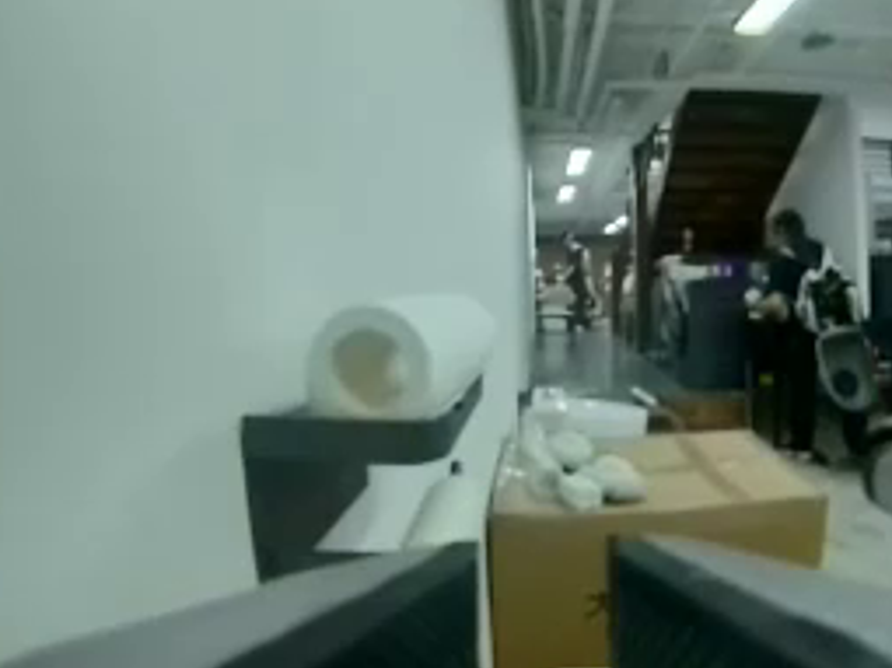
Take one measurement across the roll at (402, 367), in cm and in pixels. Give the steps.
Actual span ~ 5.2 cm
Edges: (402, 299), (402, 417)
Span in pixels = 417 - 299 = 118 px
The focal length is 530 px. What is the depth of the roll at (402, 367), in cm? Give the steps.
Depth = focal length * actual span / span in pixels = 530 * 5.2 / 118 = 23.4 cm
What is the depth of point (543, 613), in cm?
100.0
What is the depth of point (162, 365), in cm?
16.6
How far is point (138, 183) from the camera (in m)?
0.15
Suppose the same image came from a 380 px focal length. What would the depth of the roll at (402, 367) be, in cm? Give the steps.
Depth = focal length * actual span / span in pixels = 380 * 5.2 / 118 = 16.7 cm
